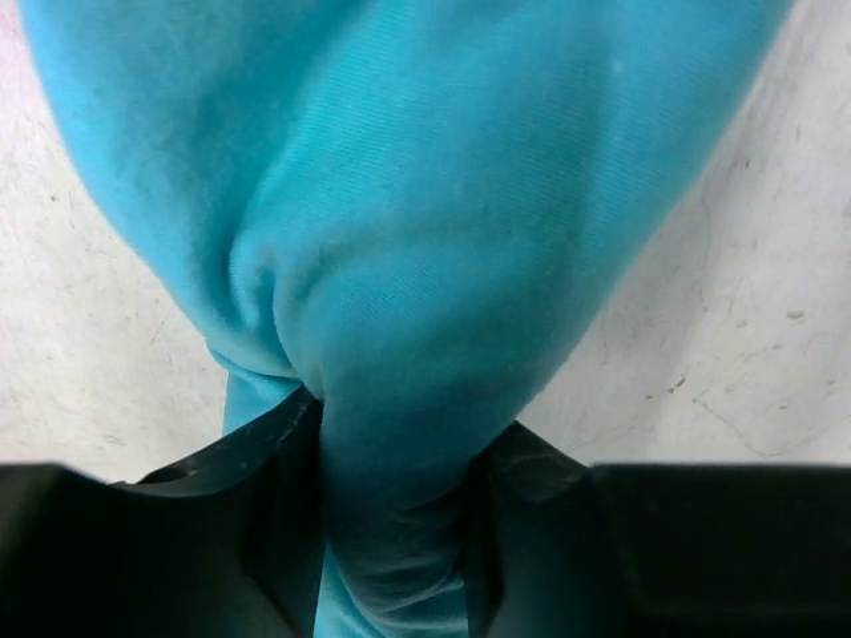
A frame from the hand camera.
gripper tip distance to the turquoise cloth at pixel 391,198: 7.5 centimetres
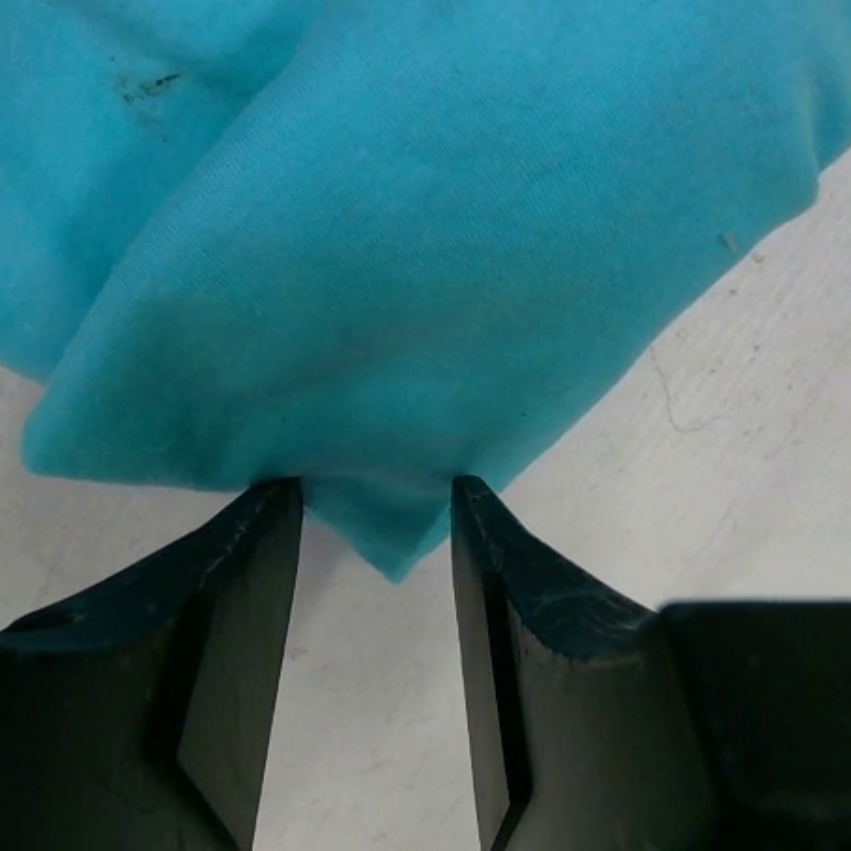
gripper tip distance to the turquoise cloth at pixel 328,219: 6.5 centimetres
